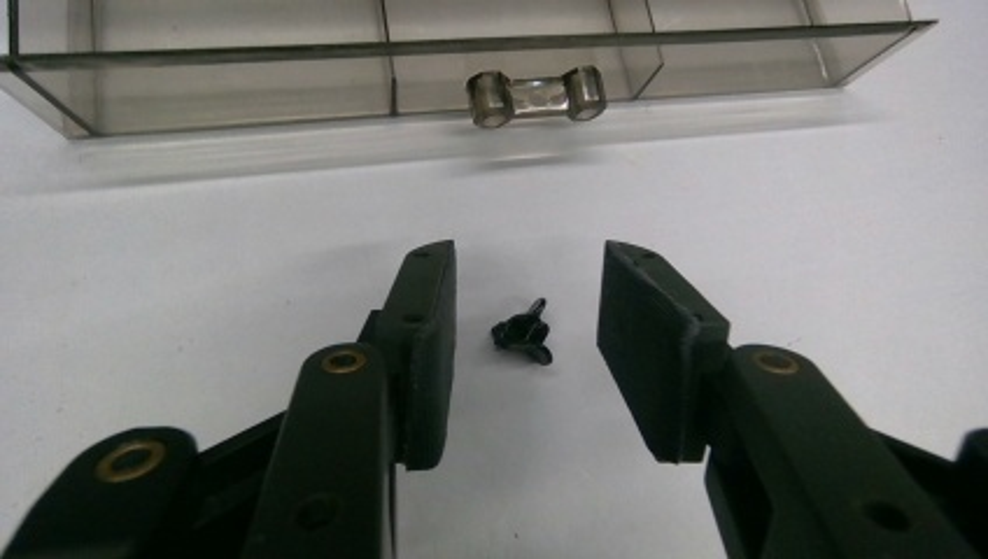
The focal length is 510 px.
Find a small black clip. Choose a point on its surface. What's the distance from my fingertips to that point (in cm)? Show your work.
Where the fingertips would meet: at (539, 288), depth ~ 11.2 cm
Small black clip: at (520, 336), depth ~ 12.2 cm
Ahead = object depth - fingertip depth = 12.2 - 11.2 = 1.0 cm
Right of the fingertips ~ -0.3 cm
Down from the fingertips ~ 1.2 cm
Straight-line distance = sqrt(ahead**2 + right**2 + down**2) = sqrt(1.0**2 + (-0.3)**2 + 1.2**2) = 1.6 cm
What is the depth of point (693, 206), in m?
0.147
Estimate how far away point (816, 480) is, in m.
0.051
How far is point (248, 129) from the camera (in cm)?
13.1
